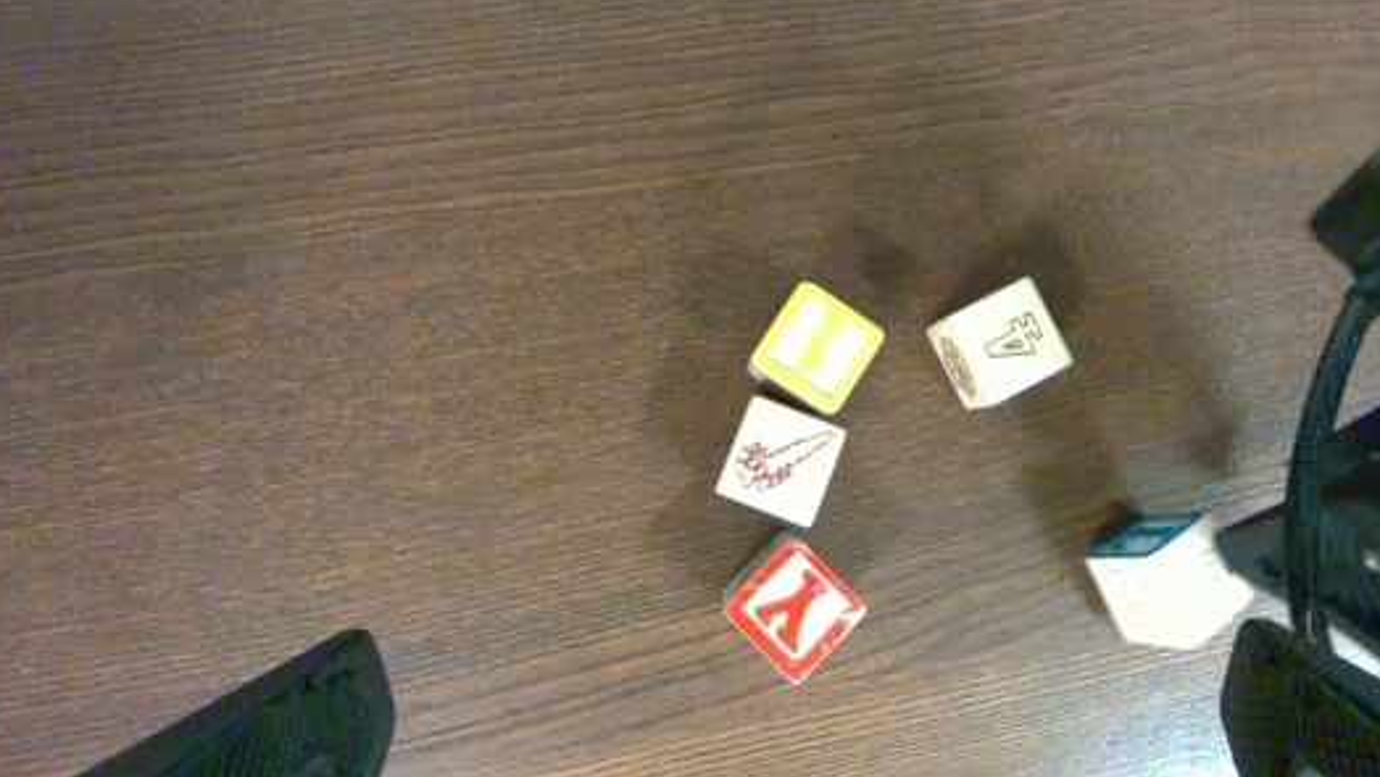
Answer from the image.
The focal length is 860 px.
Where in the image can you see a red drawing?
Answer: (780, 459)
How wide should I open the fingers to get around the yellow-faced cube (centimeters)? Tell me briefly.
Answer: Somewhere near 3.0 cm.
